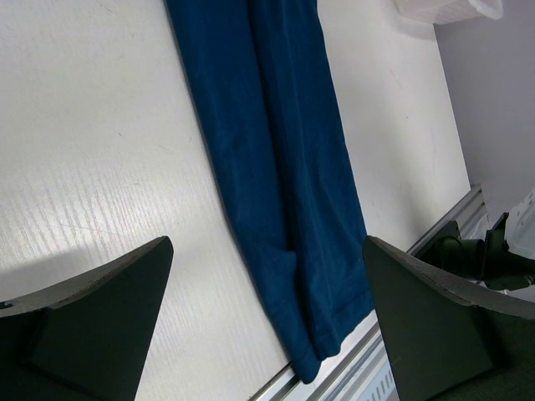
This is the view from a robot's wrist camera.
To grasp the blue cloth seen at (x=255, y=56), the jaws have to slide left.
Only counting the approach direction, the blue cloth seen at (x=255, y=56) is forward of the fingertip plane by 0.22 m.
